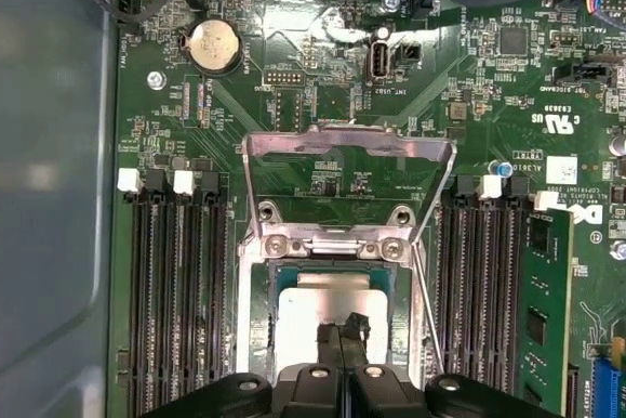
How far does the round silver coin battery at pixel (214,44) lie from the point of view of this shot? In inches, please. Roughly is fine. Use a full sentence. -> The round silver coin battery at pixel (214,44) has a depth from the camera of 7 inches.
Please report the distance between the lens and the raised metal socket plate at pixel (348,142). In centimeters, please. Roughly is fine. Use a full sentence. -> Looking through the camera, the raised metal socket plate at pixel (348,142) is about 17 centimeters away.
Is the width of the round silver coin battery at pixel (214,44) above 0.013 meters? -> Yes.
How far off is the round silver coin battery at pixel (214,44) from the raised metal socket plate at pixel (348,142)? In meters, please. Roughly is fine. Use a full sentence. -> The segment joining the raised metal socket plate at pixel (348,142) and the round silver coin battery at pixel (214,44) has a length of 0.07 meters.
